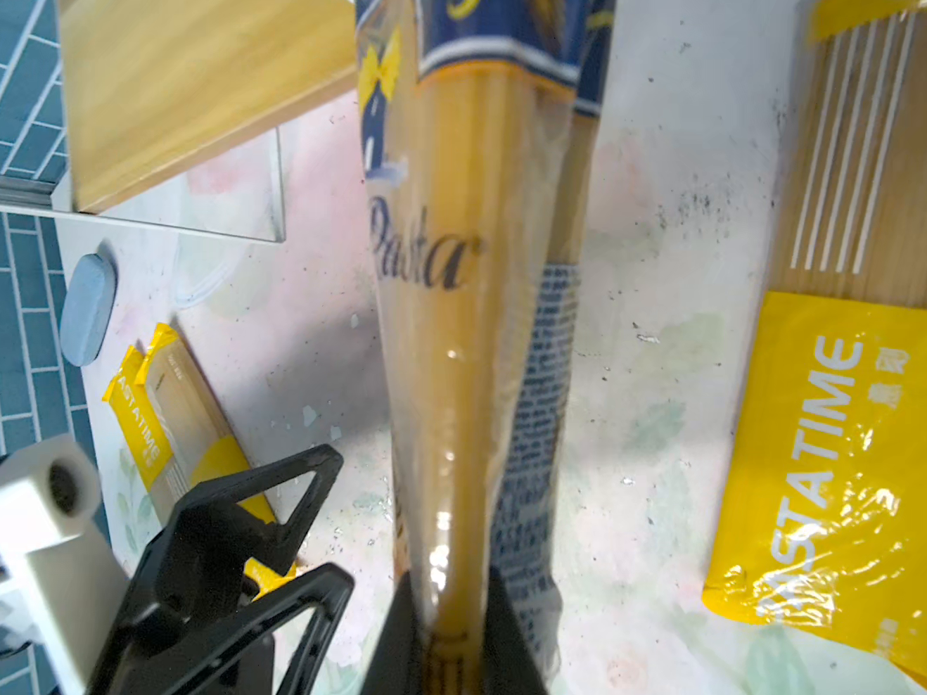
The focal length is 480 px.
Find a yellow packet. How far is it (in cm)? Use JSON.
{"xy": [880, 390], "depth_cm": 20.1}
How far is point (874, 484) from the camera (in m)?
0.203
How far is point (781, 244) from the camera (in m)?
0.231
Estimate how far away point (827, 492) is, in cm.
21.4
